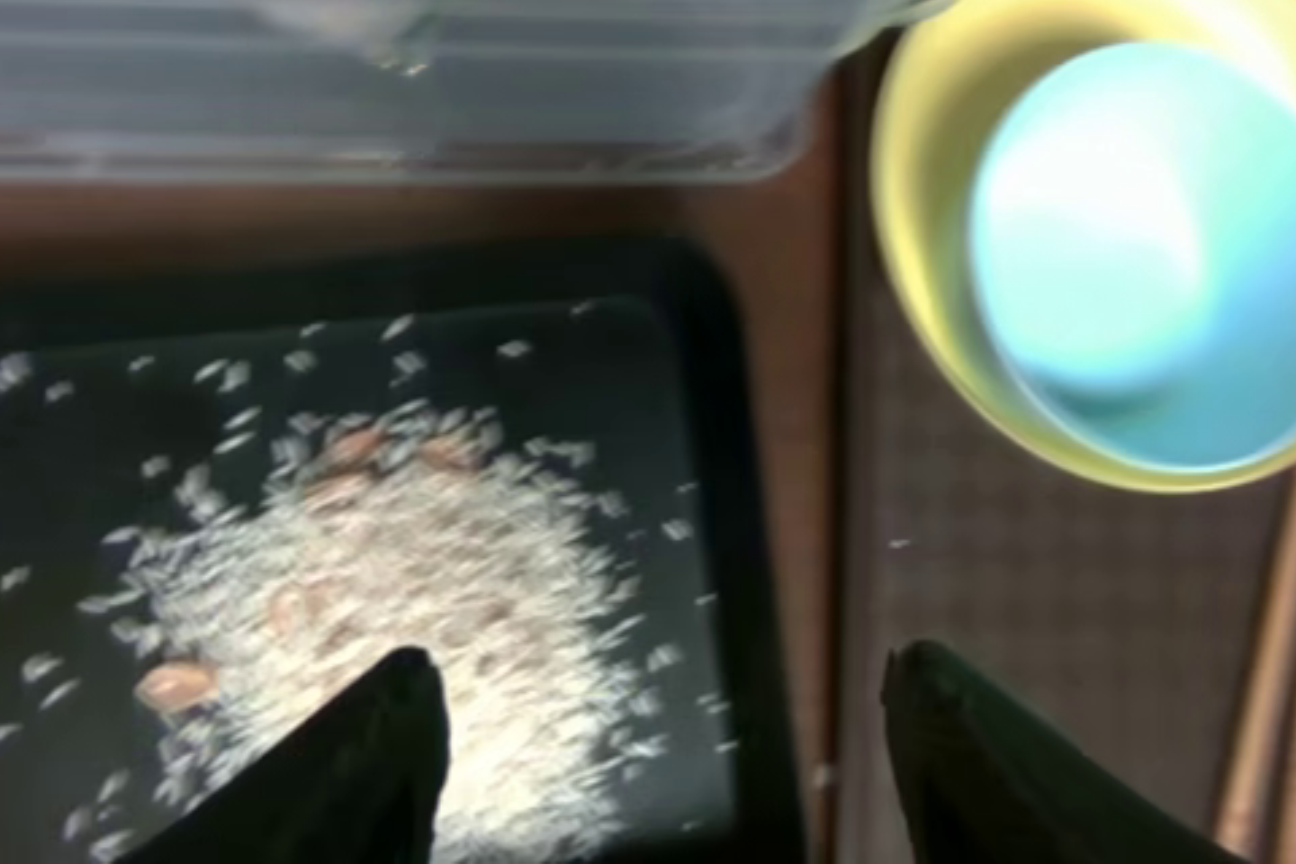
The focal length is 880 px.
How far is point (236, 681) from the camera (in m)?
0.23
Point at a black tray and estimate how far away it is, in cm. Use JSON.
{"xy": [630, 382], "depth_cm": 25.8}
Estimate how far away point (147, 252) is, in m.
0.24
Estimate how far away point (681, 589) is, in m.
0.25
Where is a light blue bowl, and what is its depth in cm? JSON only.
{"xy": [1165, 206], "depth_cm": 28.9}
